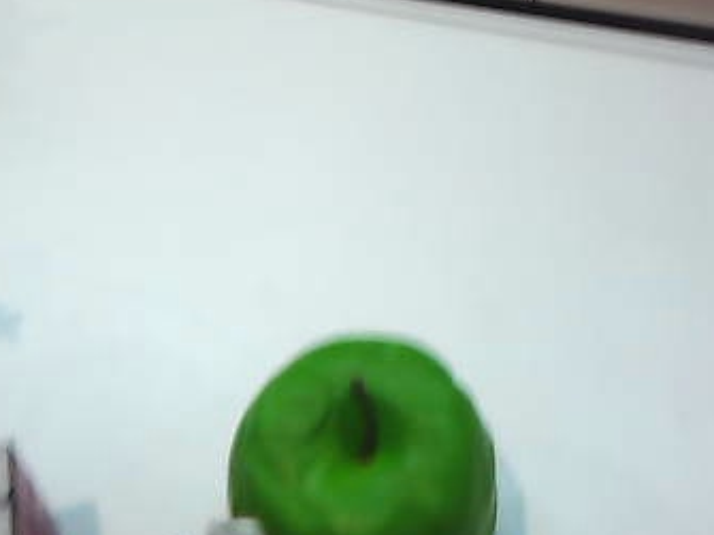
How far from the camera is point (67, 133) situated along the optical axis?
44.8cm

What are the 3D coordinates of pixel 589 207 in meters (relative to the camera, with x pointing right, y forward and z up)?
(0.096, 0.407, 0.025)

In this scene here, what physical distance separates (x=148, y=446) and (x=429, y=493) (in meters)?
0.127

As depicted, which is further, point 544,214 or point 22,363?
point 544,214

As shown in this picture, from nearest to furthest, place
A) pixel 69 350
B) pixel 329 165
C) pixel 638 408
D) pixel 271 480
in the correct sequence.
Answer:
pixel 271 480
pixel 638 408
pixel 69 350
pixel 329 165

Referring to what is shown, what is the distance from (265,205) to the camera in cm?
41.6

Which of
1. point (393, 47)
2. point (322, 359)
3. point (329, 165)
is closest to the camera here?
point (322, 359)

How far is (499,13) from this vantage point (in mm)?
487

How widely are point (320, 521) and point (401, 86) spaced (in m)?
0.253

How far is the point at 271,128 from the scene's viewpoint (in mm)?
444

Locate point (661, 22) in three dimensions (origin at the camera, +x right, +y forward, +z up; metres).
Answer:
(0.148, 0.477, 0.120)

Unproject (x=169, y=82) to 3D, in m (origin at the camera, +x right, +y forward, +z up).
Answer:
(-0.092, 0.468, 0.091)

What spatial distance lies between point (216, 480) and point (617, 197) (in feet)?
0.657

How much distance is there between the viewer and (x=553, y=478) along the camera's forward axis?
336 millimetres

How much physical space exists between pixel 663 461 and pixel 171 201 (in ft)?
0.722

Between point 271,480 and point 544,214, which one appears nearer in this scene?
point 271,480

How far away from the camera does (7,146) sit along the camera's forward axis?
445 millimetres

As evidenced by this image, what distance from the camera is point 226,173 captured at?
1.405ft

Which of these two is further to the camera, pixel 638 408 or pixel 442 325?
pixel 442 325

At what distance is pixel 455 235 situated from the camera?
402 mm

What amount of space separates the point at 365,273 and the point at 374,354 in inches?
4.20

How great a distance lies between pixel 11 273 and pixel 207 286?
8.4 centimetres

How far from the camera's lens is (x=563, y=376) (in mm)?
360
